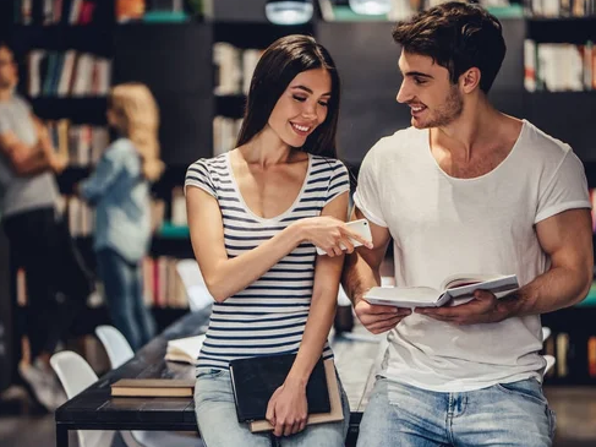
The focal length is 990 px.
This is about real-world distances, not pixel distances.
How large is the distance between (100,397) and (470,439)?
3.10ft

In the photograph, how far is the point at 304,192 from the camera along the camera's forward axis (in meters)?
2.34

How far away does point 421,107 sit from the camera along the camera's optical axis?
7.60 feet

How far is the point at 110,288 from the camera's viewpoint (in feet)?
18.5

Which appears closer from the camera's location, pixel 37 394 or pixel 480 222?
pixel 480 222

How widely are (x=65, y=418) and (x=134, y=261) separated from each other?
128 inches

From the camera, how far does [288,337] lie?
227 cm

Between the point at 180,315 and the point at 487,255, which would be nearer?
the point at 487,255

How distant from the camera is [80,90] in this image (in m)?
6.02

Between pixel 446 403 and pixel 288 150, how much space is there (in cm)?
73

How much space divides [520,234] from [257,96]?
70 centimetres

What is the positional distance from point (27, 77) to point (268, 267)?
4.27 metres

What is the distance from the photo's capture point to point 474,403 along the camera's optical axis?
7.01 feet

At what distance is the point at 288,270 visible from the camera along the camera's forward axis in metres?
2.28

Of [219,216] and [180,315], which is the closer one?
[219,216]

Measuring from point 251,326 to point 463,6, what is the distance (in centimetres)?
89

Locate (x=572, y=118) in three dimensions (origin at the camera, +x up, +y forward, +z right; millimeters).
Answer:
(619, 5847, 1613)

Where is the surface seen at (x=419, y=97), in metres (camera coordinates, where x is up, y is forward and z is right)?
(0.29, 2.31, 0.28)

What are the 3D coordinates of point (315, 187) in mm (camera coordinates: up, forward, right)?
(84, 2348, 41)

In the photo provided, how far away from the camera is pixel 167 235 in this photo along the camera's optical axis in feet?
19.7

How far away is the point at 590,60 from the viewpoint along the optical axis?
587 cm
